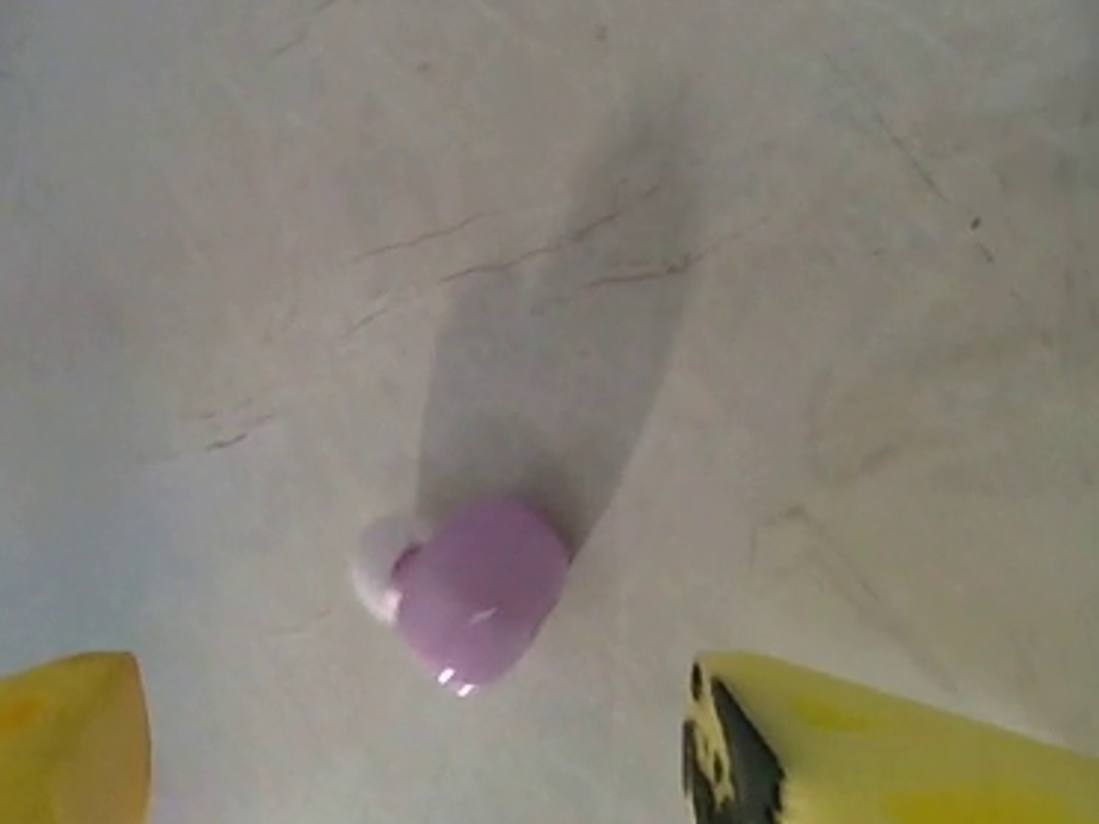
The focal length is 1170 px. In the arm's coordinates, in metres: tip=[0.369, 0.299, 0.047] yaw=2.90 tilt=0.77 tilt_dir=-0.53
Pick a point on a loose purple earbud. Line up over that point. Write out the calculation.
Loose purple earbud: pixel (481, 591)
Spot straight below the gripper: (630, 564)
Offset right in the image ~ -0.010 m
Offset up in the image ~ -0.002 m
Image right, in the arm's axes = (cos(yaw), sin(yaw)) = (cos(2.90), sin(2.90)) = (-0.971, 0.239)
Image up, in the arm's axes = (-sin(yaw), cos(yaw)) = (-0.239, -0.971)
Move = offset right * image right + offset up * image up = -0.010 * (-0.971, 0.239) + (-0.002) * (-0.239, -0.971) = (0.010, 0.000) m
New position = tip + move = (0.369, 0.299) + (0.010, 0.000) = (0.379, 0.299) m
Distance to move = sqrt(0.010**2 + 0.000**2) = 0.010 m
Lined up before the move (within 0.02 m)? 0.010 < 0.02, so yes
